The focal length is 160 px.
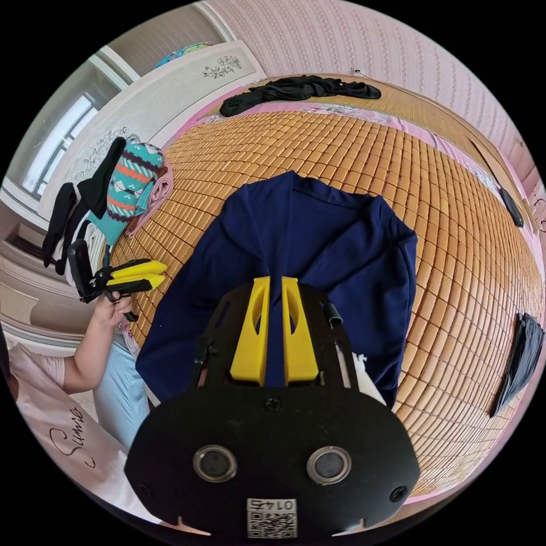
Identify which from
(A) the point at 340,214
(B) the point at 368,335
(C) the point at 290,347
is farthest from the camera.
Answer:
(A) the point at 340,214

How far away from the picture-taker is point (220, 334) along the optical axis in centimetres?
7.4

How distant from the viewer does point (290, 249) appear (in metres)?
0.23

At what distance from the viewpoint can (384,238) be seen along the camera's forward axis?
184 mm

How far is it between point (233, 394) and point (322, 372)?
0.04 metres

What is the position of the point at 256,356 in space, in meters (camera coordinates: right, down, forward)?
(-0.008, 0.034, 0.065)

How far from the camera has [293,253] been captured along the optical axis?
0.729 ft

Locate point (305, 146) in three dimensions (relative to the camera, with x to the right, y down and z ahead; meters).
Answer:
(0.067, -0.291, 0.276)

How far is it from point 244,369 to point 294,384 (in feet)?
0.07

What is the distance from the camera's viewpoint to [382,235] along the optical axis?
0.606ft

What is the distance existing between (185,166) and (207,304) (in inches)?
18.67

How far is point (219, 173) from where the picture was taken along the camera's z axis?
32.0 cm

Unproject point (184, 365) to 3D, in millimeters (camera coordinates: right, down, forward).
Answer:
(-154, 148, 225)

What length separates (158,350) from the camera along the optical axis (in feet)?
0.81

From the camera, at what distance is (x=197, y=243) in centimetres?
26.6

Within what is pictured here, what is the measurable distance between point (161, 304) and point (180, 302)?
57 millimetres

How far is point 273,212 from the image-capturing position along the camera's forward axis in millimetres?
241

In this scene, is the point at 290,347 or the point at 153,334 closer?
the point at 290,347

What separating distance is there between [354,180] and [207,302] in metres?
0.32

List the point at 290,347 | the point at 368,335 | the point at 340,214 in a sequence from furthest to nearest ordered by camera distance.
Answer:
the point at 340,214
the point at 368,335
the point at 290,347

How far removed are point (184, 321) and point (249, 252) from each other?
16.0 cm

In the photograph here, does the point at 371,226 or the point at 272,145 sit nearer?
the point at 371,226

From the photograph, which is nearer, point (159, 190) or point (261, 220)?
point (261, 220)
